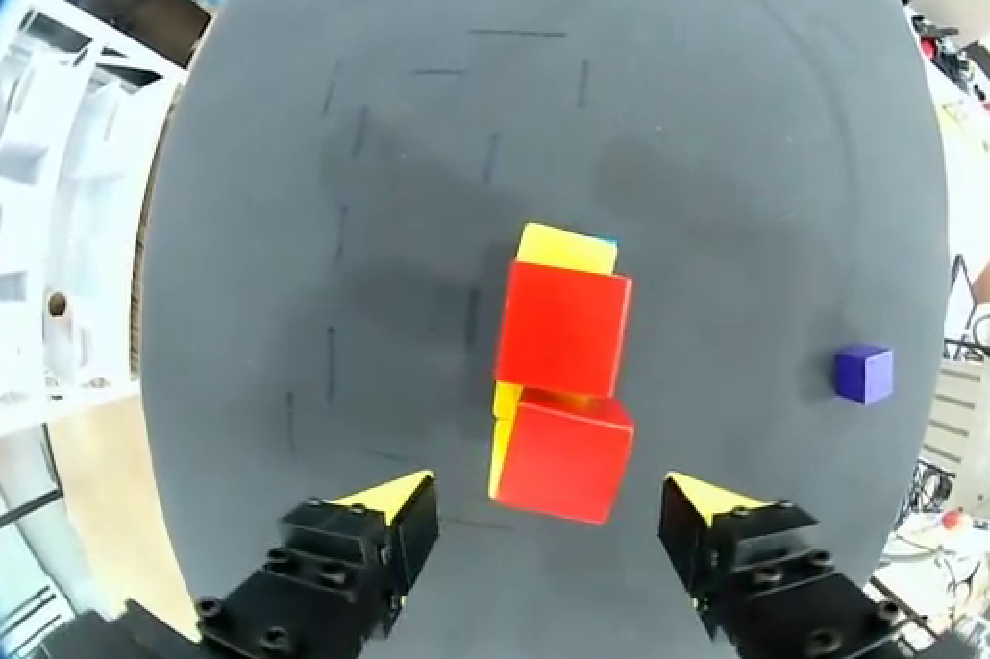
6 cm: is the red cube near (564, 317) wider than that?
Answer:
no
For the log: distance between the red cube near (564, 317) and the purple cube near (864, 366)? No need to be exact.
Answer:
about 21 cm
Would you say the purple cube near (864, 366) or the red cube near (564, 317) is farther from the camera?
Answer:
the purple cube
